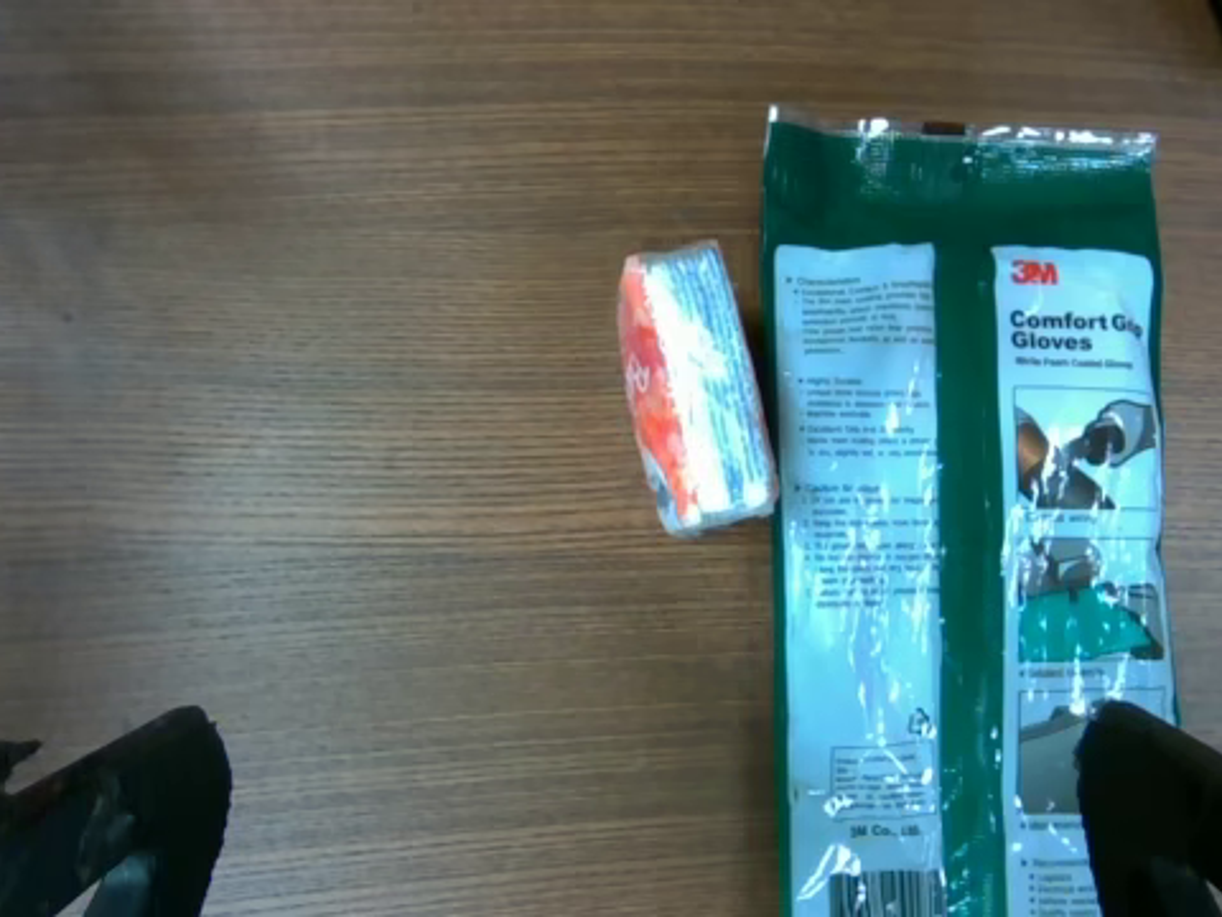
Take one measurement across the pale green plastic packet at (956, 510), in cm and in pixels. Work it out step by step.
Actual span: about 12.3 cm
Endpoints: (780, 517), (1159, 504)
Span in pixels = sqrt((1159 - 780)^2 + (517 - 504)^2) = 379 px
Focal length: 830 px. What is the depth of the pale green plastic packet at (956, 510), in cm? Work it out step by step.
Distance from the camera = focal length * actual span / span in pixels = 830 * 12.3 / 379 = 26.9 cm
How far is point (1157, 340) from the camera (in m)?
0.28
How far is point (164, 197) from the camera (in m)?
0.25
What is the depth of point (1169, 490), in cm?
28.0
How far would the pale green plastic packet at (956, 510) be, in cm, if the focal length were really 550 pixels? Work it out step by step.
Distance from the camera = focal length * actual span / span in pixels = 550 * 12.3 / 379 = 17.8 cm
